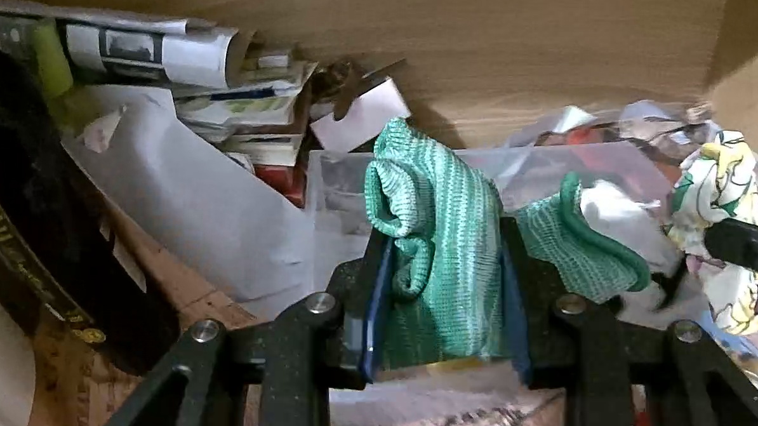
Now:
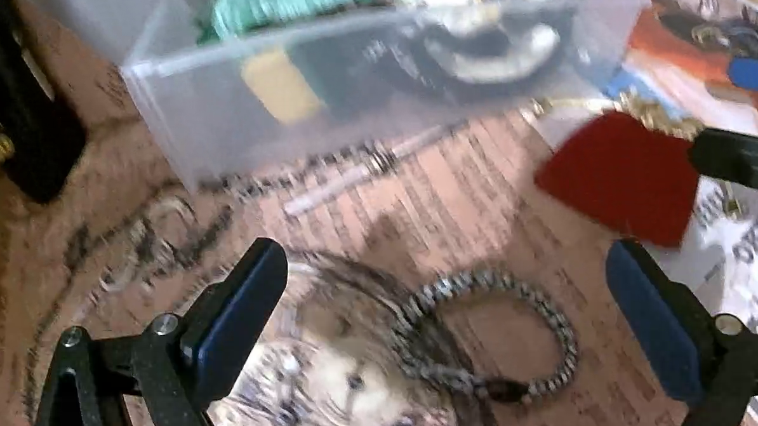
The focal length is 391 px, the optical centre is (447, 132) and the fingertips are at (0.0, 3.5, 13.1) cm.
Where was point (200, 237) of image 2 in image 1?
out of view
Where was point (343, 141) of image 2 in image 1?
[480, 405]
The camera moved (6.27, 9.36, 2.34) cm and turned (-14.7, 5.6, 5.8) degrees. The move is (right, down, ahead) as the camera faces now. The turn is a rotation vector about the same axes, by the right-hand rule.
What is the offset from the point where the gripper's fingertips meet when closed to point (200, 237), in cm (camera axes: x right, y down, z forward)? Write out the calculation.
Same point in image 1: out of view, so can't triangulate
Estimated depth ≈ 15.0 cm
Right of the camera ≈ -11.4 cm
Down from the camera ≈ 4.9 cm
From the fingertips = (right, down, depth) - fingertips = (-11.4, 4.9, 15.0) - (0.0, 3.5, 13.1) = (-11.4, 1.4, 1.9) cm
Is that point where the fingertips would close? no
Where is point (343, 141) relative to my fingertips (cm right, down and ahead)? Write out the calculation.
Same point in image 1: (480, 405)
Lens distortion: too large to triangulate
Estimated depth ≈ 18.6 cm
Right of the camera ≈ -5.1 cm
Down from the camera ≈ 0.4 cm
From the fingertips = (right, down, depth) - fingertips = (-5.1, 0.4, 18.6) - (0.0, 3.5, 13.1) = (-5.1, -3.1, 5.5) cm
Is that point where the fingertips would close? no
